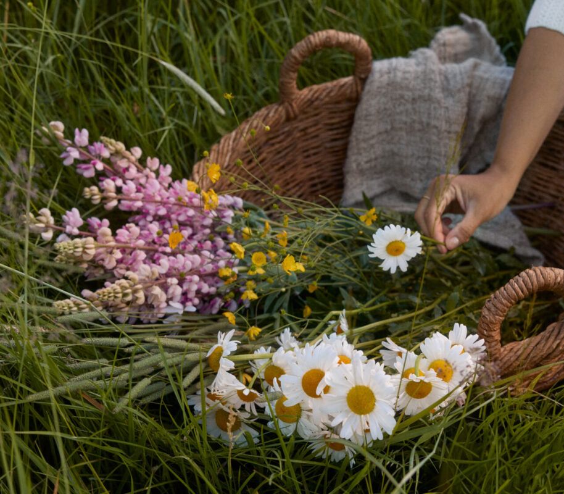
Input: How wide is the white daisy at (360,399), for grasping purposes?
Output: 60 millimetres.
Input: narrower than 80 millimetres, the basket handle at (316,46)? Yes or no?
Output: No.
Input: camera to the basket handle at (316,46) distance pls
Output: 1205 millimetres.
